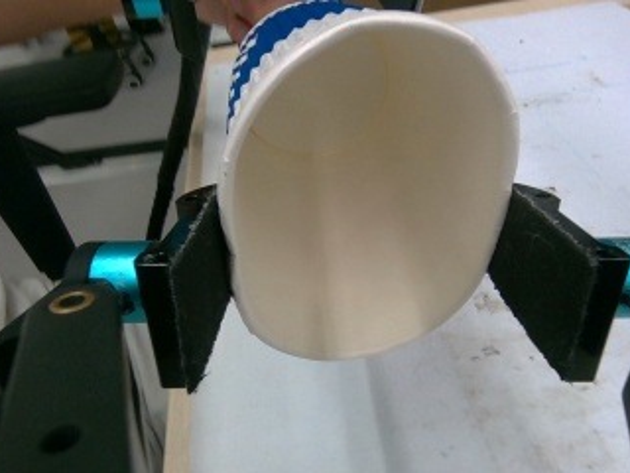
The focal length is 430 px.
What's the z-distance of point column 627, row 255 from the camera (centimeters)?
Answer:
roughly 7.1 centimeters
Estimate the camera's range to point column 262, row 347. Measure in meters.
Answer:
roughly 0.244 meters
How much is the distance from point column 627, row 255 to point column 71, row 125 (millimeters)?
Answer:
roughly 2012 millimeters
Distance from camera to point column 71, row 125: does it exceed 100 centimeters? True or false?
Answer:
true
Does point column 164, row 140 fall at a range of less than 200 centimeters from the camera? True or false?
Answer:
true
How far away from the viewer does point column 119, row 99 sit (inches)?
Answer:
roughly 73.0 inches
